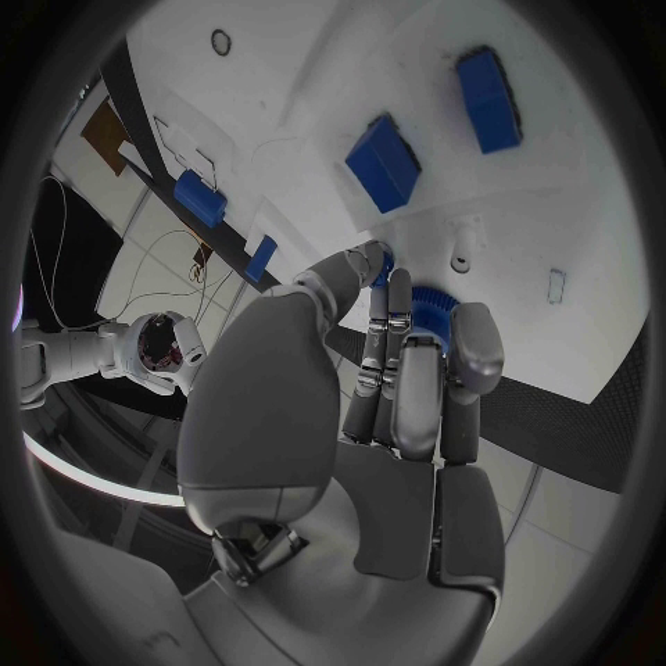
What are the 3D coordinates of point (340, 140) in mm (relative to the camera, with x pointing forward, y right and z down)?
(60, 1, -62)

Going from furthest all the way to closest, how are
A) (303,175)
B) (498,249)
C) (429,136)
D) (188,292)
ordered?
(188,292)
(303,175)
(498,249)
(429,136)

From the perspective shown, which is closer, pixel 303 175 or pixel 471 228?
pixel 471 228

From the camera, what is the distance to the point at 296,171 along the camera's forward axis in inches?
3.67

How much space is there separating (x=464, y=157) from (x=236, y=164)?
15.1cm

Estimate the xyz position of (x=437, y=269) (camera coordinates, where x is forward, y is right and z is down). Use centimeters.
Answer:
(9.9, 5.9, -3.0)

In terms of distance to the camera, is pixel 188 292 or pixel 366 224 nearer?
pixel 366 224

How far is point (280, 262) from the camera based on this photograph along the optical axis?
0.209 m

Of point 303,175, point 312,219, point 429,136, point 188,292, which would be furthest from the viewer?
point 188,292

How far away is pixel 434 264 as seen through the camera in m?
0.098

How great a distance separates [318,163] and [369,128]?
0.035 m

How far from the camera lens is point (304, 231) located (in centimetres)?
14.6

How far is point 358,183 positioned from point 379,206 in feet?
0.088

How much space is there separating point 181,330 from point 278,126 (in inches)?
8.76

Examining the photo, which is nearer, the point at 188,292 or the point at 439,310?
the point at 439,310

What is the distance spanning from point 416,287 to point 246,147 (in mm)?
140

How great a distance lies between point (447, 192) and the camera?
5.4cm

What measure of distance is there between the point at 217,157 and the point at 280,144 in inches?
1.93

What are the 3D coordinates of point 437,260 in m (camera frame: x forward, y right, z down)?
(0.093, 0.056, -0.033)

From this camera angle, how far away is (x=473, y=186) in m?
0.046

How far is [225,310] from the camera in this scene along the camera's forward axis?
4.965 ft

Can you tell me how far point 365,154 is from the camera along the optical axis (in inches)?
1.77

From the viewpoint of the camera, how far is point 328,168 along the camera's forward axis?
0.254 ft
